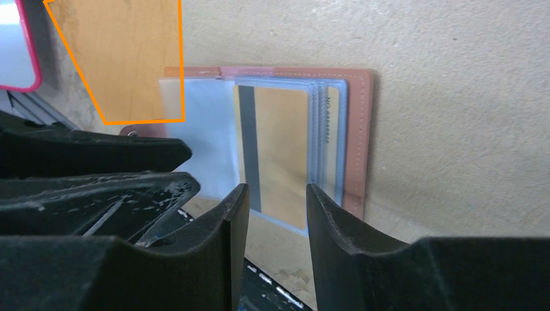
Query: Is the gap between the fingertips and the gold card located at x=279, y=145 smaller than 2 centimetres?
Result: no
